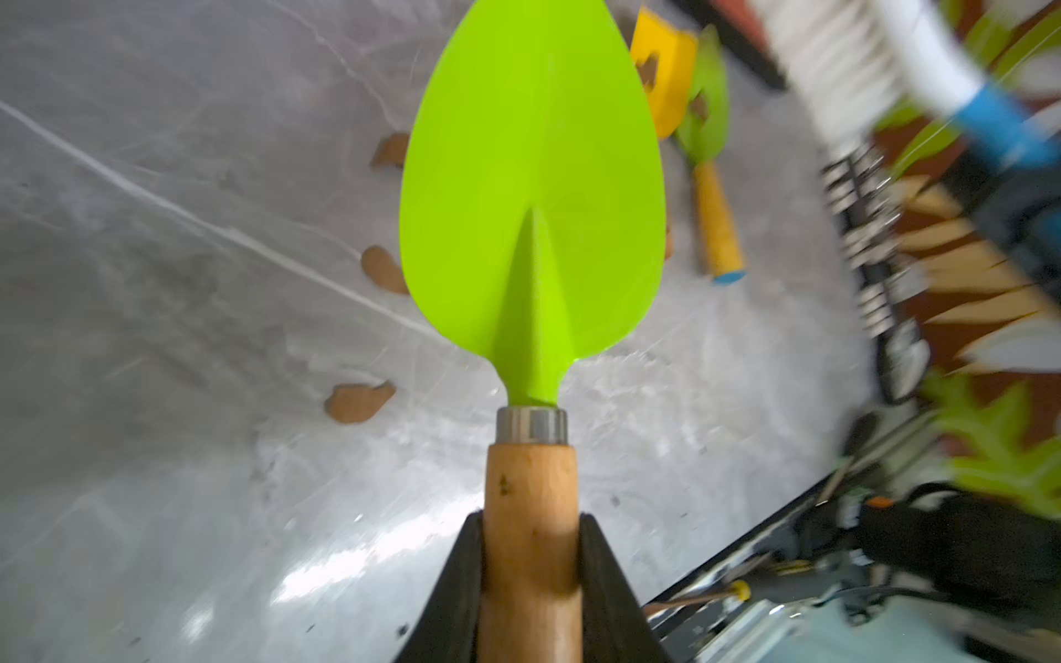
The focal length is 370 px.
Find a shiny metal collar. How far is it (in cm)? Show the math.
Location: (531, 424)
Endpoints: (496, 425), (567, 425)
Size in pixels = 567 - 496 = 71 px
True size ≈ 1.7 cm
Distance from the camera = focal length * true size / size in pixels = 370 * 1.7 / 71 = 8.9 cm
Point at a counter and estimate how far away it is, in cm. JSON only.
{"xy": [172, 459], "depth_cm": 15.8}
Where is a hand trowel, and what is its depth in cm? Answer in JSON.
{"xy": [534, 172], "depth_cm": 9.6}
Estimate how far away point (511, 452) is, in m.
0.08
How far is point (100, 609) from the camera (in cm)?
14.5
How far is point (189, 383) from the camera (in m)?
0.16
